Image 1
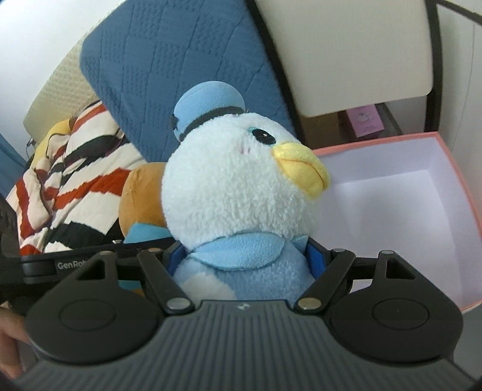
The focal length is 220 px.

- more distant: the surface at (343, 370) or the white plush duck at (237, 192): white plush duck at (237, 192)
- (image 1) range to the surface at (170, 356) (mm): 40
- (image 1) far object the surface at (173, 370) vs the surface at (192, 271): surface at (192, 271)
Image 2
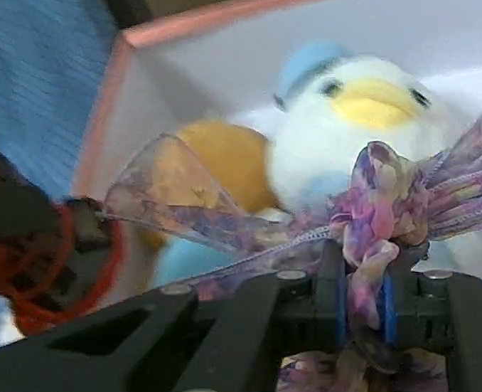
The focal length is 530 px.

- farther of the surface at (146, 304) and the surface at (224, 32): surface at (224, 32)
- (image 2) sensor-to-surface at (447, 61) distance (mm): 378
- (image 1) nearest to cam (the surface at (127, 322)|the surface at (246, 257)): surface at (127, 322)
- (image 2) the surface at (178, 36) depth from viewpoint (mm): 392
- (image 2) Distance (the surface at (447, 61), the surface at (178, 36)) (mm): 210
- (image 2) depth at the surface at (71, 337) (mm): 81
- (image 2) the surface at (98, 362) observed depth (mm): 73
